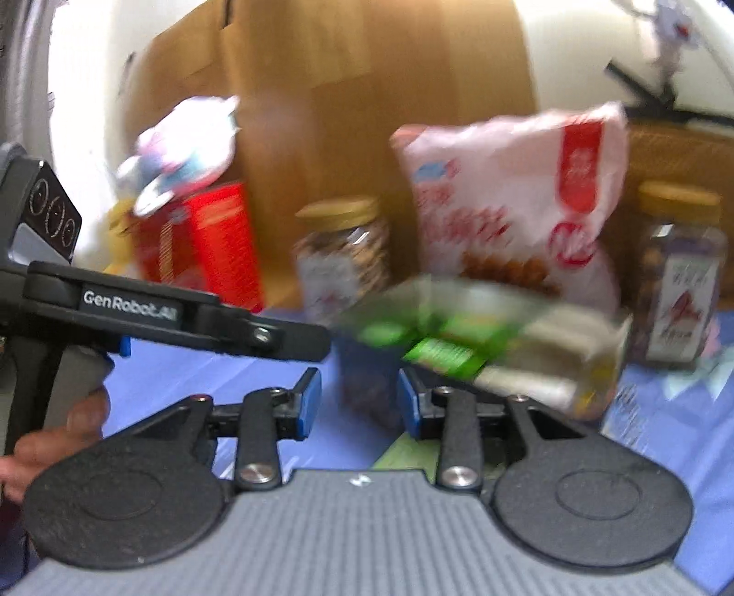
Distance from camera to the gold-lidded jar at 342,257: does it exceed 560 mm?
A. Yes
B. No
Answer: B. No
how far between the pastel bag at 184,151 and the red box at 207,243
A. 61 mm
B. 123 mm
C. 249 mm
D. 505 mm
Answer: B. 123 mm
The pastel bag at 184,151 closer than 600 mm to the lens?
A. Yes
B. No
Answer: A. Yes
